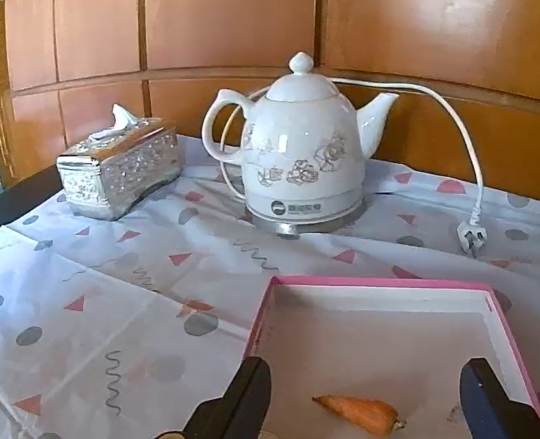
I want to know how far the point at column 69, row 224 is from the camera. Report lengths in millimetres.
533mm.
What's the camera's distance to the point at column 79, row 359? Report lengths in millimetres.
295mm.
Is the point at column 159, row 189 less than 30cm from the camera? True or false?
False.
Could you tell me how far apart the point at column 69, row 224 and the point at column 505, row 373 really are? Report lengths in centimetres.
56.2cm.
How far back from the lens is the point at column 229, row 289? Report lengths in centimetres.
36.6cm.
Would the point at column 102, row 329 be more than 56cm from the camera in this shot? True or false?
False.
